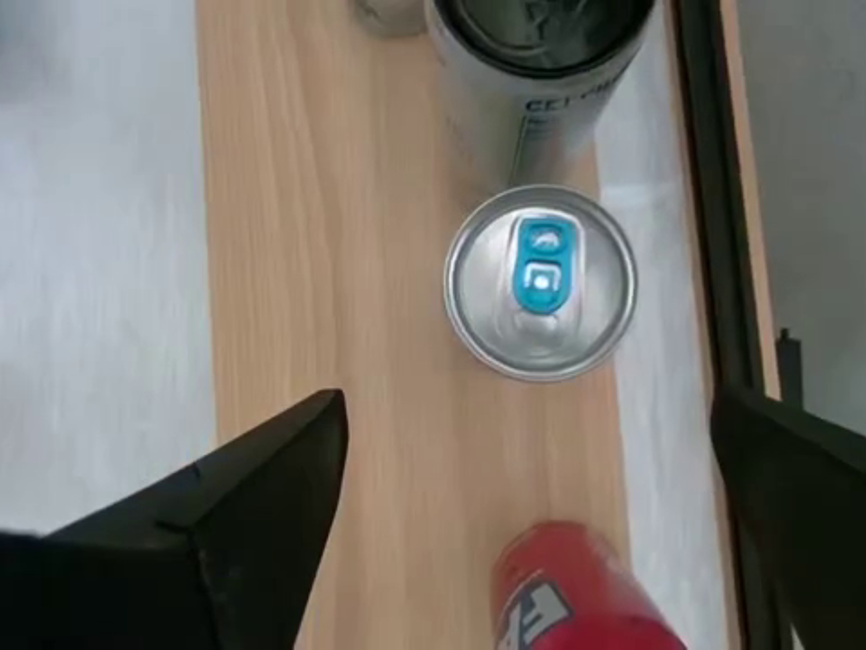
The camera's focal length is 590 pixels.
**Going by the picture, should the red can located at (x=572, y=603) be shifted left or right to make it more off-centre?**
Right

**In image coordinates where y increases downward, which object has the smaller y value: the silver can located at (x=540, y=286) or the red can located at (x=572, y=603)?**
The silver can

